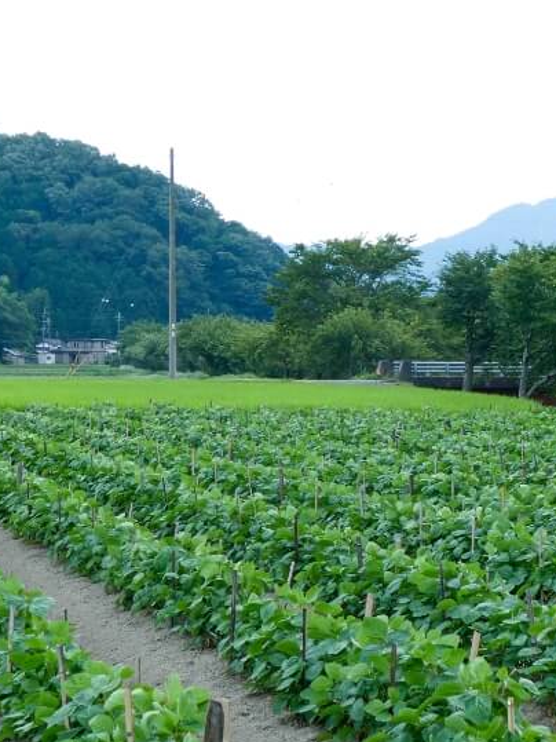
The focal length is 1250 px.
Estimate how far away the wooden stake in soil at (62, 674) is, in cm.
751.4
